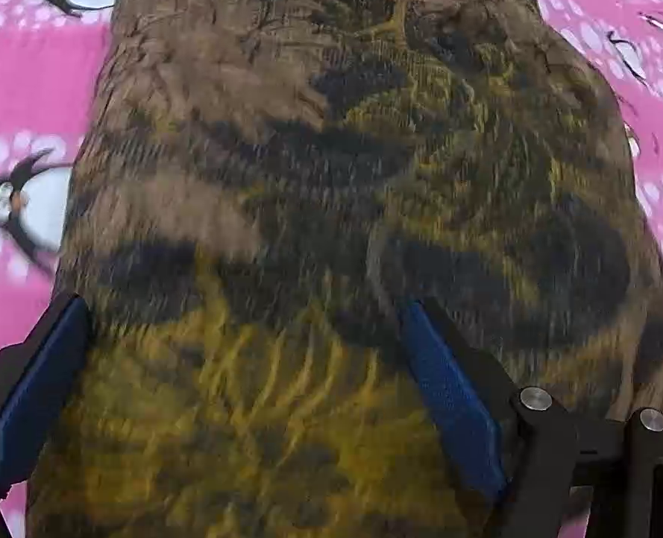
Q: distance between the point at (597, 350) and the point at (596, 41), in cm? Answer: Estimated: 24.8 centimeters.
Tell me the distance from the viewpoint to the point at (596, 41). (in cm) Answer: I'd say 25.0 centimeters.
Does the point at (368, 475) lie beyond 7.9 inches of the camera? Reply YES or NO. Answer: NO
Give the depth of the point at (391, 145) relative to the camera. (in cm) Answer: The depth is 13.6 centimeters.
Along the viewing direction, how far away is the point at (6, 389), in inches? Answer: Roughly 2.6 inches from the viewpoint.
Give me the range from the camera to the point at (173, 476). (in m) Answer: The depth is 0.085 meters.
